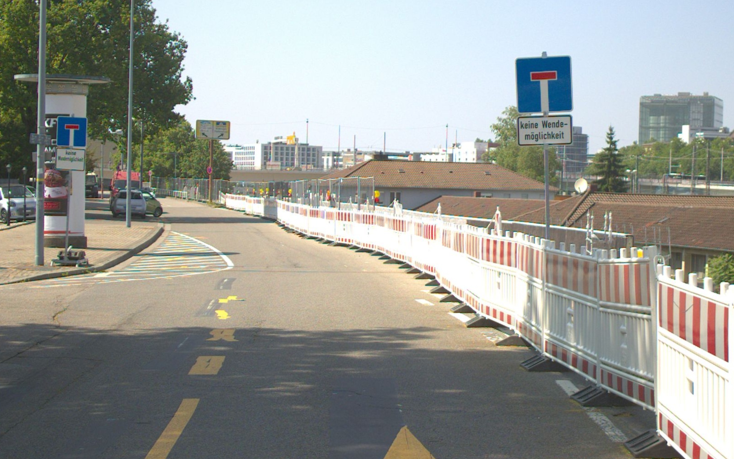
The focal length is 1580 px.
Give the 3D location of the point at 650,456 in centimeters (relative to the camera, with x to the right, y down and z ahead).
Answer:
(164, 131, 910)

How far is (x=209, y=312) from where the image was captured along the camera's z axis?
2028 centimetres

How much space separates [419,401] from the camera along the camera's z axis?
11571 millimetres

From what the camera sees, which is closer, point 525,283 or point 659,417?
point 659,417

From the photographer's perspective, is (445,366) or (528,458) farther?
(445,366)

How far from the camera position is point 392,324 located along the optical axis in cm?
1858

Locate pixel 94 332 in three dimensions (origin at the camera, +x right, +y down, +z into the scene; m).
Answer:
(-2.99, 1.12, 17.31)

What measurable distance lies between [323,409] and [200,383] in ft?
5.51

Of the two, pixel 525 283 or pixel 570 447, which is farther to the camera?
pixel 525 283

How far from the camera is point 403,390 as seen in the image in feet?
40.5

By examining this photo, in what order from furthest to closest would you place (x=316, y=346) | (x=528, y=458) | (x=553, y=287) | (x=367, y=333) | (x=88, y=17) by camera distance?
1. (x=88, y=17)
2. (x=367, y=333)
3. (x=316, y=346)
4. (x=553, y=287)
5. (x=528, y=458)

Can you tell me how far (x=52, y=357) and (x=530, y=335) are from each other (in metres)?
4.60

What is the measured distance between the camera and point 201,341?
16.2 m

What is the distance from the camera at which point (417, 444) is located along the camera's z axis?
9.73m

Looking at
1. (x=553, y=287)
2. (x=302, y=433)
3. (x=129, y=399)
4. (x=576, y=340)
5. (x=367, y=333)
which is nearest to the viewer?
(x=302, y=433)

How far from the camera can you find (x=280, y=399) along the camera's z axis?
38.8ft

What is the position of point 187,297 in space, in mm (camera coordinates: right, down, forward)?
(-2645, 993, 23303)

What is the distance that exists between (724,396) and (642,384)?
2.50 metres

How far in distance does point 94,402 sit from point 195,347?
152 inches

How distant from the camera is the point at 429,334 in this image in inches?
677

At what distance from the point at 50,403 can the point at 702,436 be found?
5.45 meters

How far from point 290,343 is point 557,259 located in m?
3.74

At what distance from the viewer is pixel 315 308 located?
20.9m
